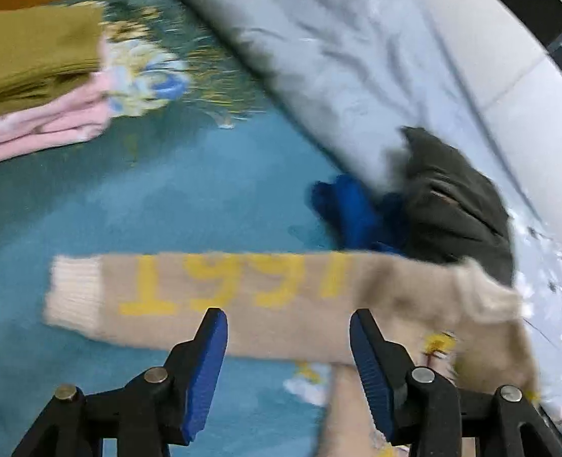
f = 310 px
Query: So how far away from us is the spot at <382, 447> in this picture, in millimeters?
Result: 269 mm.
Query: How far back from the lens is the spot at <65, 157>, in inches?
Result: 11.0 in.
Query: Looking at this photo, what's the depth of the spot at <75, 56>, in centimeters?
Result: 23.6 cm.
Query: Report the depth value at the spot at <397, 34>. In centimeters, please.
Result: 61.6 cm.
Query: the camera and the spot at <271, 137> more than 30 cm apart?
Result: Yes.
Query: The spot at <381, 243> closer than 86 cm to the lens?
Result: Yes.
